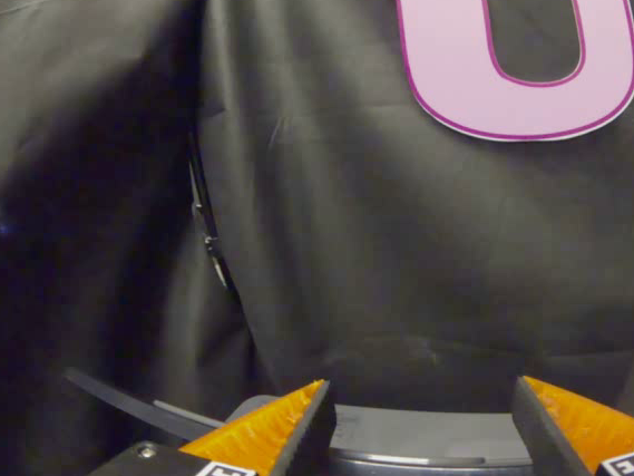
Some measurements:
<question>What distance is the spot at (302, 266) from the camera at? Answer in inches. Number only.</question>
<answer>17.9</answer>
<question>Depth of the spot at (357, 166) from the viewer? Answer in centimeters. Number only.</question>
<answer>39.6</answer>
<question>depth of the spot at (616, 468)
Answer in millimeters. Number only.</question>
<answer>49</answer>
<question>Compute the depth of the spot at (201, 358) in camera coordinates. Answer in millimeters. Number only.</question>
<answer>472</answer>
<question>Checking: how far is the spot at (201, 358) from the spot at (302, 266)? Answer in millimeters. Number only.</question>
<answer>213</answer>
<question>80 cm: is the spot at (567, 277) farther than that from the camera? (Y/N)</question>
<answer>N.</answer>
